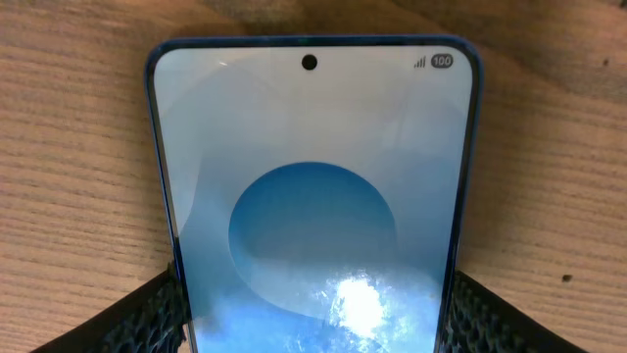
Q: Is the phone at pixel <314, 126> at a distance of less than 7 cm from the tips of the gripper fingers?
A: Yes
